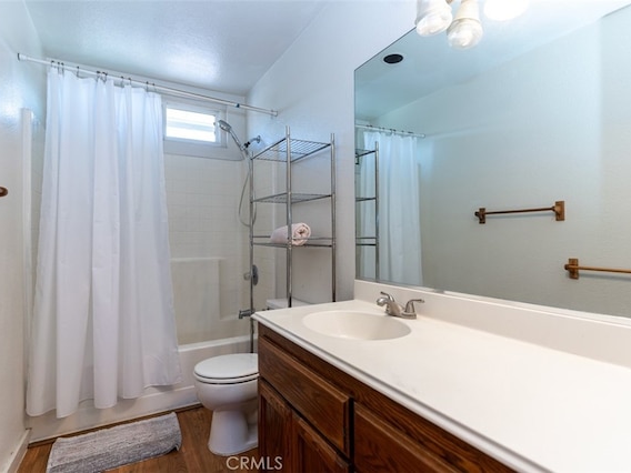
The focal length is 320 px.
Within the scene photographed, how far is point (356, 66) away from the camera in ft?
5.03

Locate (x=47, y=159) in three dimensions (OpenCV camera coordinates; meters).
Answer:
(-1.47, -0.42, 1.72)

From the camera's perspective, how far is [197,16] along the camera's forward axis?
176 cm

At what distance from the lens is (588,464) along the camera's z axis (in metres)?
0.40

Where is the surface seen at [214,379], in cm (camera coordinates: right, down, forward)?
(-51, 73, 162)

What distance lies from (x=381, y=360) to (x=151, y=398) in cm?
187

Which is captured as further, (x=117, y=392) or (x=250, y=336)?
(x=250, y=336)

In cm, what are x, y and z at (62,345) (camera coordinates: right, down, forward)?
(-137, 59, 170)

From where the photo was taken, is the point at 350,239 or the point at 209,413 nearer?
the point at 350,239

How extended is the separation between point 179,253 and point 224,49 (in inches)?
62.1

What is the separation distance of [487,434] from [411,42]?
4.41ft

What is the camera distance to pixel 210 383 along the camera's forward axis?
1.61 metres

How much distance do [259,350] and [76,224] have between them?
1327mm

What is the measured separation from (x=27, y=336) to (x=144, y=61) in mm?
1904

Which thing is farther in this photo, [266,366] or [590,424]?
[266,366]

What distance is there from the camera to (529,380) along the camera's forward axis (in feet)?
2.11

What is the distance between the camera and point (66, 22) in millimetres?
1821

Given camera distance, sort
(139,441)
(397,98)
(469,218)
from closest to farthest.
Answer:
(469,218) < (397,98) < (139,441)

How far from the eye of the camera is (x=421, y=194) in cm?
129

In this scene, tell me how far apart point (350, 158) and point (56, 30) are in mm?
1958

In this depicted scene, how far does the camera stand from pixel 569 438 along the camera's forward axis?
1.49 feet

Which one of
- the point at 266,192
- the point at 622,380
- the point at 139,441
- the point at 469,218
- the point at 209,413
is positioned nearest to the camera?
the point at 622,380

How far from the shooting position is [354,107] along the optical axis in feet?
5.06
